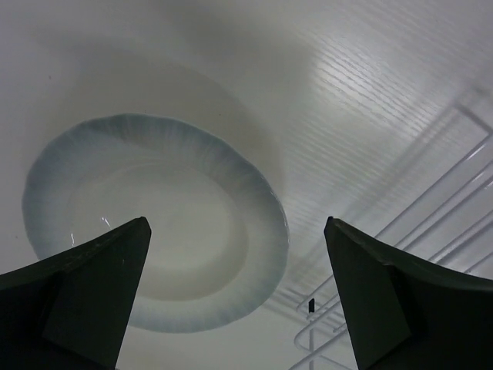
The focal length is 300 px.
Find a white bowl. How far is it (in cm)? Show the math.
Pixel: (115, 169)
Edges: (51, 142), (267, 297)
Span in pixels = √((267 - 51)² + (297 - 142)²) = 266 px
Actual span ≈ 18.9 cm
Distance = focal length · actual span / span in pixels = 300 · 18.9 / 266 = 21.3 cm
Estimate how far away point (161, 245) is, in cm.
24.0
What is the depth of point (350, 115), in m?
0.19
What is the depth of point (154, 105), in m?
0.19
